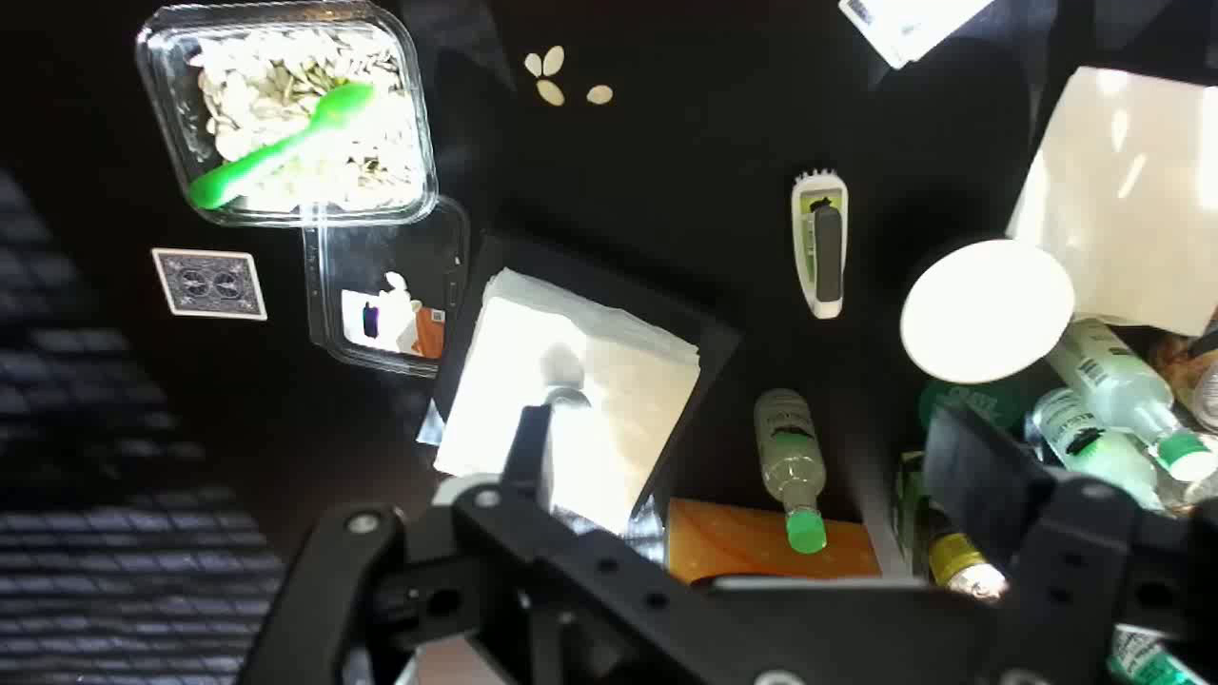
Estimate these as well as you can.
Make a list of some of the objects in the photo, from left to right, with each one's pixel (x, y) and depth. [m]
playing card: [195, 283]; 0.619 m
clear plastic food container: [222, 83]; 0.513 m
green plastic spoon: [341, 107]; 0.504 m
clear plastic lid: [384, 298]; 0.606 m
white paper napkin: [532, 336]; 0.511 m
pumpkin seed: [554, 59]; 0.494 m
orange box: [705, 540]; 0.649 m
bottle with green cap: [793, 468]; 0.551 m
white trimmer: [818, 199]; 0.496 m
white round lid: [986, 311]; 0.491 m
bottle with green cap: [1068, 427]; 0.557 m
white paper napkin: [1121, 186]; 0.502 m
bottle with green cap: [1122, 391]; 0.487 m

